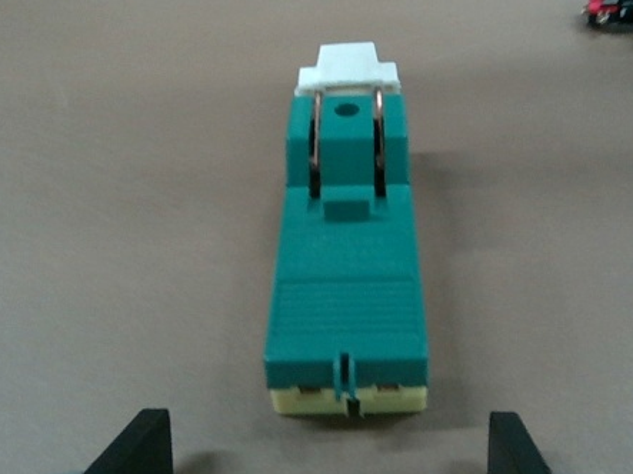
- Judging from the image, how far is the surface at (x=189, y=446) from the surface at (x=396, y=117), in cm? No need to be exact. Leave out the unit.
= 12
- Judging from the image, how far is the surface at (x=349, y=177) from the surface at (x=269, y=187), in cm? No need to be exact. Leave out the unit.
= 6
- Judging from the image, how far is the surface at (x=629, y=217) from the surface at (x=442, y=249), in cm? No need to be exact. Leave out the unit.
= 8
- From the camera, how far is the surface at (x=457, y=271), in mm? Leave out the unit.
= 196
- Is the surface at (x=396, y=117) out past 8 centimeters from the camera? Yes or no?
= Yes
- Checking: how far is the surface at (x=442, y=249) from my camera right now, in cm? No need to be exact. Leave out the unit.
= 21
